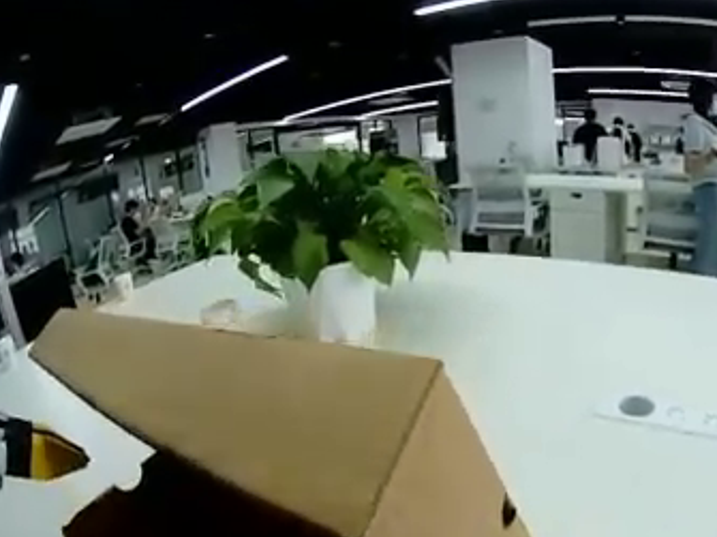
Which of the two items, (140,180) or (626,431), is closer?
(626,431)

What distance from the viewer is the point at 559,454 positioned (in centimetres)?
35.5

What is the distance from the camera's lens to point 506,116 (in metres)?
5.02

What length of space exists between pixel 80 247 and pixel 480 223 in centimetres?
525.7

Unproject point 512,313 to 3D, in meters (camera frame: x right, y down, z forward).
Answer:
(0.252, 0.071, 0.709)

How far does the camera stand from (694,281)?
29.56 inches

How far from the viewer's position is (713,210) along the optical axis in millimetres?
2023

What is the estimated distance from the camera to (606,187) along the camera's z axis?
271.8 centimetres

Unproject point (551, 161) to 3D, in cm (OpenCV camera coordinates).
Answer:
(225.5, -139.0, 508.0)

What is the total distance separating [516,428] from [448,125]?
5737 millimetres

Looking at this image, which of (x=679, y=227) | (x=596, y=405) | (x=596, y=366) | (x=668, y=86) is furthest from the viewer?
(x=668, y=86)

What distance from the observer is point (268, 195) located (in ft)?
1.78

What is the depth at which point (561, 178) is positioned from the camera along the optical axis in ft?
10.00

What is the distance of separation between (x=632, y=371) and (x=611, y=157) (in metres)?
4.84

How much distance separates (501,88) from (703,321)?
16.743ft

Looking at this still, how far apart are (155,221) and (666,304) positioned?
5.78 meters

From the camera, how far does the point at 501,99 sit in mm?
5019

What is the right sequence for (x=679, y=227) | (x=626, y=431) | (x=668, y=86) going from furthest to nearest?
1. (x=668, y=86)
2. (x=679, y=227)
3. (x=626, y=431)

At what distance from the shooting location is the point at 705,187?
2.02m

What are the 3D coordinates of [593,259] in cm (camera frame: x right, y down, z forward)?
(161.2, -10.7, 284.5)

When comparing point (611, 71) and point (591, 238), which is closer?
point (591, 238)

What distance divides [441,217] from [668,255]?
2.66 meters

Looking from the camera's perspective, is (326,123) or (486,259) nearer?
(486,259)
